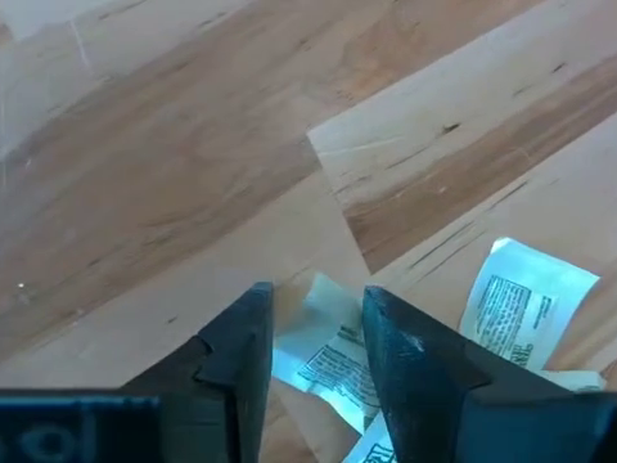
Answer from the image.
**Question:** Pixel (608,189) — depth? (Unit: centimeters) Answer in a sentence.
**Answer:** I'd say 14.6 cm.

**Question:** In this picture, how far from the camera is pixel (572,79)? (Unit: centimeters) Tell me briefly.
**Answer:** Approximately 13.2 cm.

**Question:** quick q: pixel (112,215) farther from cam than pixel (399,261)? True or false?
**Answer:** False.

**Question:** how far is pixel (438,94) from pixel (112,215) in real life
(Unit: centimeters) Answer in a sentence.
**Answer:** It comes to 9.0 cm.

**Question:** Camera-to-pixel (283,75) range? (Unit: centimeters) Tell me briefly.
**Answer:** 10.0 cm.

